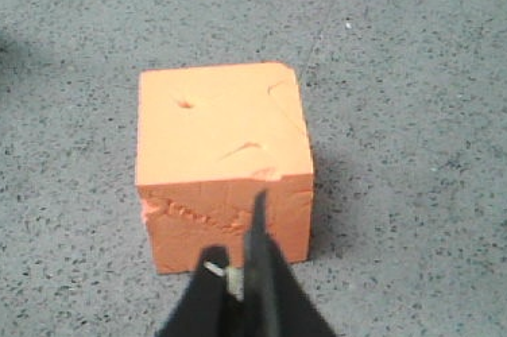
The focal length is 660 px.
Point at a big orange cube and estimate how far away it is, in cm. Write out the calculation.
Location: (223, 135)
Endpoints: (137, 173), (312, 160)
Span in pixels = √((312 − 137)² + (173 − 160)²) = 175 px
Actual span ≈ 6.2 cm
Distance from the camera = focal length × actual span ÷ span in pixels = 660 × 6.2 ÷ 175 = 23.4 cm
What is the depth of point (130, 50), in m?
0.371
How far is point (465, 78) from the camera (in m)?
0.346
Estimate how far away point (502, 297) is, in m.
0.261
